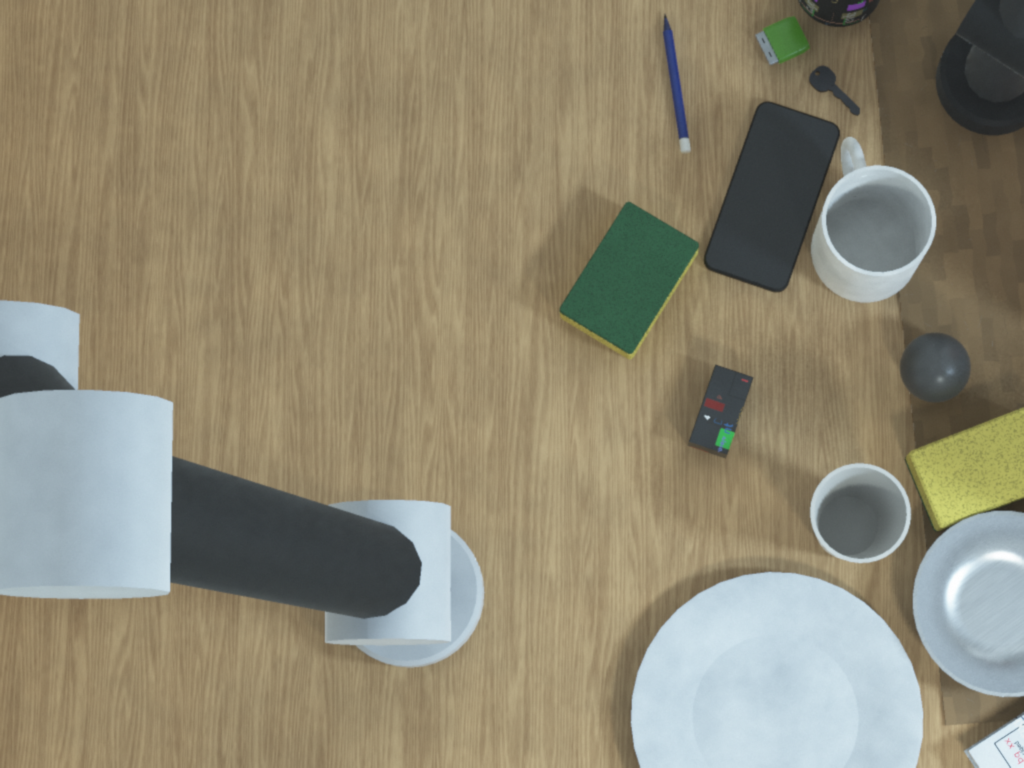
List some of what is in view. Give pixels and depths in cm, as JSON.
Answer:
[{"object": "box", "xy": [720, 411], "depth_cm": 191.0}, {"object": "mug", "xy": [871, 229], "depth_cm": 194.9}]

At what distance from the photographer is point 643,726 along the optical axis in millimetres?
1881

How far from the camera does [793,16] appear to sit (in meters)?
1.980

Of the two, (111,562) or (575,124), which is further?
(575,124)

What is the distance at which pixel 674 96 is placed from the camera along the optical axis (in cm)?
197.4

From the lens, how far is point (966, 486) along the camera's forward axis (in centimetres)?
188.1

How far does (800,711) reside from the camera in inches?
74.47

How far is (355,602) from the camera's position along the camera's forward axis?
1.600 metres

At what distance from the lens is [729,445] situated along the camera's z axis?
1.906 metres

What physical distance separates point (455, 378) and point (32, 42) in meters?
0.467

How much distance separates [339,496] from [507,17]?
1.411 ft

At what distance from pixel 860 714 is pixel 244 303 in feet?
1.992

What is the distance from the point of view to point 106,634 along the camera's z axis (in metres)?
1.930

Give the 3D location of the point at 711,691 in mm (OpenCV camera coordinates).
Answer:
(160, 247, 1897)

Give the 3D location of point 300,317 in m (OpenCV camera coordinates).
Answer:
(-0.176, -0.055, 1.965)

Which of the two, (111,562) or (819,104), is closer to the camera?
(111,562)

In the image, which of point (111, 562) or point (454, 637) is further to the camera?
point (454, 637)

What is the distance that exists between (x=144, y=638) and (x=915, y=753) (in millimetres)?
628
